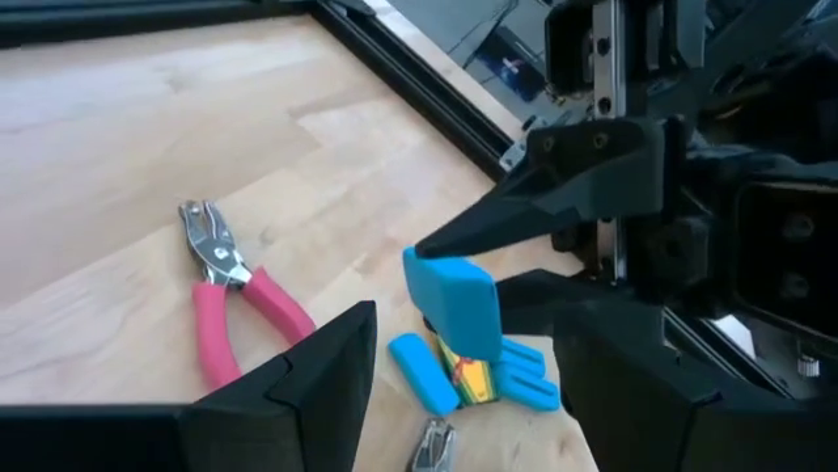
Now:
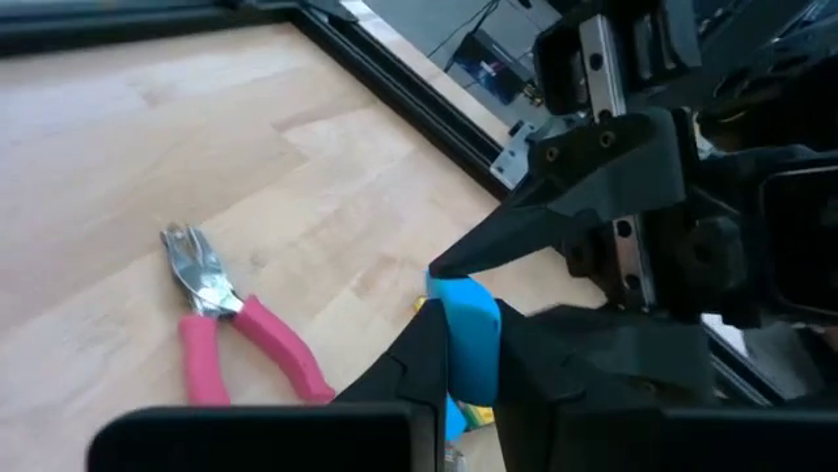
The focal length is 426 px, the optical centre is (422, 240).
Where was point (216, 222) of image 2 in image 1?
[230, 200]
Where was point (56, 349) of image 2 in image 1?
[82, 306]
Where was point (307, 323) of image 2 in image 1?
[311, 297]
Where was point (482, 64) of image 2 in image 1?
[504, 62]
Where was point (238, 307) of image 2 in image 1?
[247, 278]
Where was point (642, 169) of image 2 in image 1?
moved
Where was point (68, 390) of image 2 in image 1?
[91, 343]
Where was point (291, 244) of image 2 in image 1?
[300, 224]
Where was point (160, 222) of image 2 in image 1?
[178, 197]
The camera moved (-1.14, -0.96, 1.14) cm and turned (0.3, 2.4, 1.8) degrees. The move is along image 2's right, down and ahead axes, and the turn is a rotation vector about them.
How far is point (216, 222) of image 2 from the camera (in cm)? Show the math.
Same point in image 1: (230, 200)
Lens distortion: small
With the camera's turn undone = (230, 200) rotated by (-0.3, -2.4, -1.8) degrees = (207, 208)
Shift in y = 208 - 222 = -14 px
Pixels from centre = 208 - 240 = -32 px
Depth = (focal length · move down - pixels from centre · move ahead) / shift = (426 · (-0.96) - (-32) · 1.14) / (-14) = (-408.96 - (-36.48)) / (-14) = -372.48 / (-14) = 26.6 cm
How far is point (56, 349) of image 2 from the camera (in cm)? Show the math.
Same point in image 1: (82, 306)
Lens distortion: small
With the camera's turn undone = (82, 306) rotated by (-0.3, -2.4, -1.8) degrees = (54, 322)
Shift in y = 322 - 349 = -27 px
Pixels from centre = 322 - 240 = 82 px
Depth = (focal length · move down - pixels from centre · move ahead) / shift = (426 · (-0.96) - 82 · 1.14) / (-27) = (-408.96 - 93.48) / (-27) = -502.44 / (-27) = 18.6 cm
